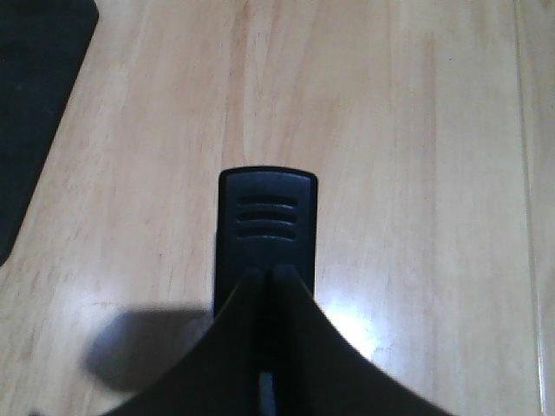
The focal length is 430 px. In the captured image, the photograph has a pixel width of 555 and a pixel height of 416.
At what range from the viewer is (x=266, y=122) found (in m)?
0.244

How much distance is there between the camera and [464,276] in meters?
0.208

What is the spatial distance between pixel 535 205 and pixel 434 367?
0.098 meters

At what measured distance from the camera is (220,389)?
0.064m

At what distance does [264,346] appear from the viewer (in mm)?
101

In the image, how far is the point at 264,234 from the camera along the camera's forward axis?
0.132 meters

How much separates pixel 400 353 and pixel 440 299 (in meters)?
0.032

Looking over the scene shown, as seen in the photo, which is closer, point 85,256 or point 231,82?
point 85,256

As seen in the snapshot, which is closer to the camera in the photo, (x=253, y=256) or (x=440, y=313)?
(x=253, y=256)

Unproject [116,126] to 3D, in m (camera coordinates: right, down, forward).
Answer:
(-0.084, -0.038, 0.249)

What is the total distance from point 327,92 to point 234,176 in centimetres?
13.4

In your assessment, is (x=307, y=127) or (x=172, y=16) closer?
(x=307, y=127)

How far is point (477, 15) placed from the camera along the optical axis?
0.879 feet

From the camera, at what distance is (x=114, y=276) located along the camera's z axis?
21.7 cm

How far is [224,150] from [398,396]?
0.189 m

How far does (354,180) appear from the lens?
228 mm

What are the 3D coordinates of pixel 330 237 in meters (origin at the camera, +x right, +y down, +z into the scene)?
(0.035, 0.023, 0.218)

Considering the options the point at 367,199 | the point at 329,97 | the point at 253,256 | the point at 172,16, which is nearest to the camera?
the point at 253,256

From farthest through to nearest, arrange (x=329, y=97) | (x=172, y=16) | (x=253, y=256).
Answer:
(x=172, y=16) > (x=329, y=97) > (x=253, y=256)

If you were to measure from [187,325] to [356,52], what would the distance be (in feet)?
0.599

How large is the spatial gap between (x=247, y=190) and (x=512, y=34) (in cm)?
22.3

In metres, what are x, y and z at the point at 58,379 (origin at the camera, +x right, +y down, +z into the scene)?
(-0.095, 0.087, 0.203)

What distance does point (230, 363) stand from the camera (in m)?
0.073
